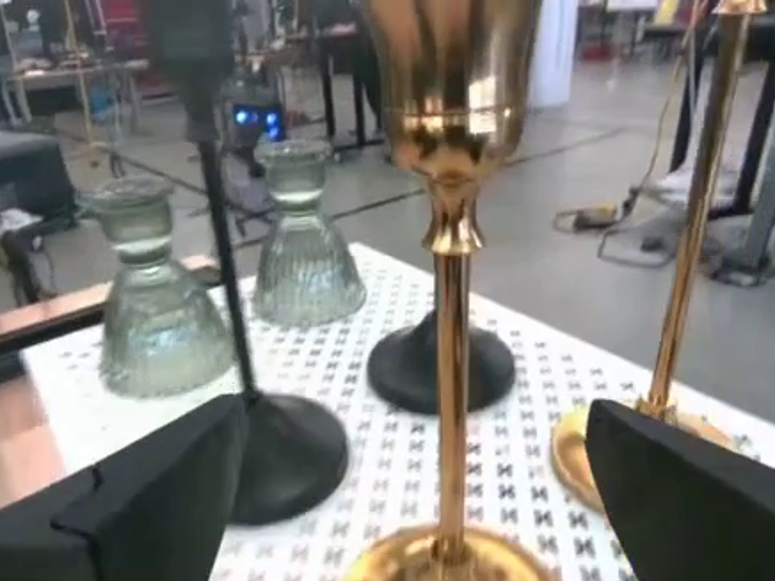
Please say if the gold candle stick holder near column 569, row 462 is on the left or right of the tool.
right

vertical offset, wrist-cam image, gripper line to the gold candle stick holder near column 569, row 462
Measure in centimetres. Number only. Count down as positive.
6.8

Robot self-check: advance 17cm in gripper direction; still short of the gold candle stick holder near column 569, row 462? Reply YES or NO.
NO.

